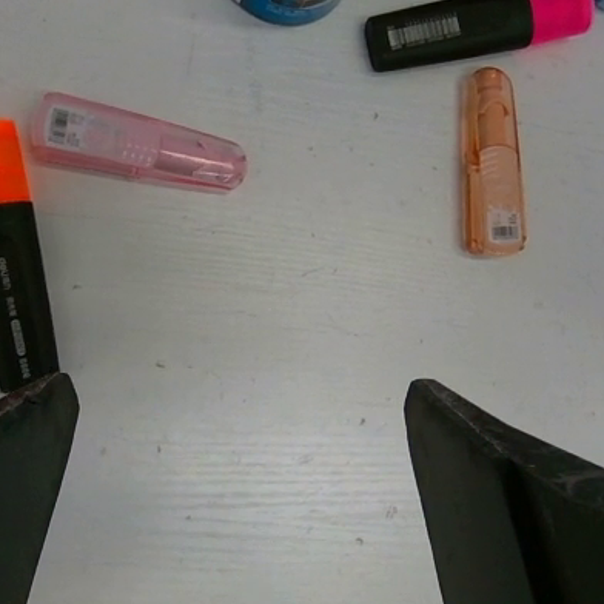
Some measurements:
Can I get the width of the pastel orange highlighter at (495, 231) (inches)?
about 1.0 inches
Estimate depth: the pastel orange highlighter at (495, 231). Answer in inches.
about 10.6 inches
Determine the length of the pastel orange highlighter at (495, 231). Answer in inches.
about 3.3 inches
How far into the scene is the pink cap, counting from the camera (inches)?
about 10.6 inches
